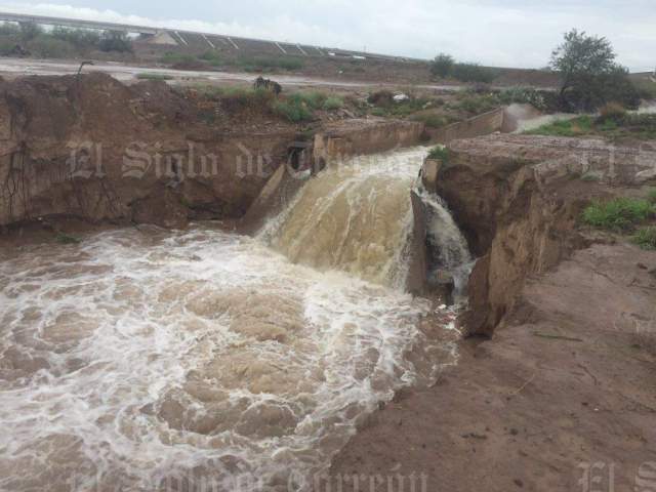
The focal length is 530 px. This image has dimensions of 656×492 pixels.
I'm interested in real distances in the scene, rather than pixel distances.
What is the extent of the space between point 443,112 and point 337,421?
13.5 metres

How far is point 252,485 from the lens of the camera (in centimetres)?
513

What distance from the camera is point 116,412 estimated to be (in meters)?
6.14

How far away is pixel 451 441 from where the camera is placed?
4.26 meters

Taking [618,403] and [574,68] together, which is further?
[574,68]

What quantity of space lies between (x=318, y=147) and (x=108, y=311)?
20.6 feet

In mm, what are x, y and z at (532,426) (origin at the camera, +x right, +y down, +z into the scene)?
(1647, 1457, 4250)

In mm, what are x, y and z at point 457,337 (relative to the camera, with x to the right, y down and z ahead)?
(2033, 1438, 8273)

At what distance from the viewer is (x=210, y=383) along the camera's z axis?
6691 mm

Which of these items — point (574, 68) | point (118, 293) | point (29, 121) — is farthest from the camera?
point (574, 68)

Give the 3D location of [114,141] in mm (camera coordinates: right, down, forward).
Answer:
(-4828, -2350, 11922)

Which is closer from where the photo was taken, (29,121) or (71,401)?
(71,401)

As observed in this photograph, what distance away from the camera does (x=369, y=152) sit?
13.7 metres

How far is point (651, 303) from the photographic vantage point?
5.65 meters

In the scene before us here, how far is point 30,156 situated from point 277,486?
9185mm

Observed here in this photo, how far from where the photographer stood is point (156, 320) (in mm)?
8195

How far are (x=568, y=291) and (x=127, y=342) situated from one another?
587cm

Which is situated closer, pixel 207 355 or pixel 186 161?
pixel 207 355

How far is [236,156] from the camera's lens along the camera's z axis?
12.9 meters

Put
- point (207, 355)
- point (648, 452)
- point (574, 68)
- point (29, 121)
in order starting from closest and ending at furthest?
point (648, 452)
point (207, 355)
point (29, 121)
point (574, 68)

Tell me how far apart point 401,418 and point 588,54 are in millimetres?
22932

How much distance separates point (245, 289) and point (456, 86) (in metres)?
23.3

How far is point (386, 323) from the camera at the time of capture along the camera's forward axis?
850 centimetres
